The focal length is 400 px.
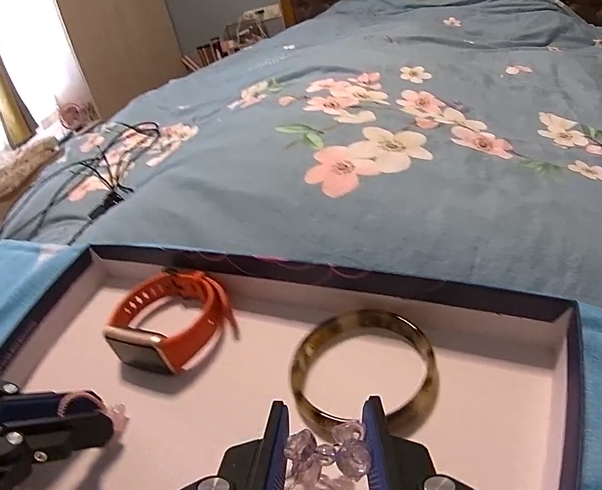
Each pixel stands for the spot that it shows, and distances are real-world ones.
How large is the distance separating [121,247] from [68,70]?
2.497m

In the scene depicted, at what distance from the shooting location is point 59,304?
9.51 inches

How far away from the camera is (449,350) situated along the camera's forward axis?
16.3 centimetres

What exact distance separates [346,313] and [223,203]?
0.970ft

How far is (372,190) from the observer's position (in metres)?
0.395

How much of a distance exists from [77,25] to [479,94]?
2.342 meters

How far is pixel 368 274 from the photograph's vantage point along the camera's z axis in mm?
175

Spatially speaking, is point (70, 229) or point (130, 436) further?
point (70, 229)

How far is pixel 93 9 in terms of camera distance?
1955 mm

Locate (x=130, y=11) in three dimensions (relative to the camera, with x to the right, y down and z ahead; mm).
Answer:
(-1129, -1603, 2187)

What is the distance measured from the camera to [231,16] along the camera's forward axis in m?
2.306

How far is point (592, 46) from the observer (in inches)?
38.37

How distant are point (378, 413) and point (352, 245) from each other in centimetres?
26.9

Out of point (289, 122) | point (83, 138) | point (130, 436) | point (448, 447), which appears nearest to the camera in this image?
point (448, 447)

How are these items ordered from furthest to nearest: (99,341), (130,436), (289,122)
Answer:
(289,122)
(99,341)
(130,436)

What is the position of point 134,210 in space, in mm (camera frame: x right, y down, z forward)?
(-219, -51, 501)

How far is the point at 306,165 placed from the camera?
1.452ft

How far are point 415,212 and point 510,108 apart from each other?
41.1 centimetres

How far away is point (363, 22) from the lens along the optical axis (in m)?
1.407

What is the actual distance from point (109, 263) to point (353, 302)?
0.180 meters

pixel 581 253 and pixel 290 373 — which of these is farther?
pixel 581 253

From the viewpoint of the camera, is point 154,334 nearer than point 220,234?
Yes

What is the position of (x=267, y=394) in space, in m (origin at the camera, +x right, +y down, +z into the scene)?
(-0.015, 0.065, 0.168)
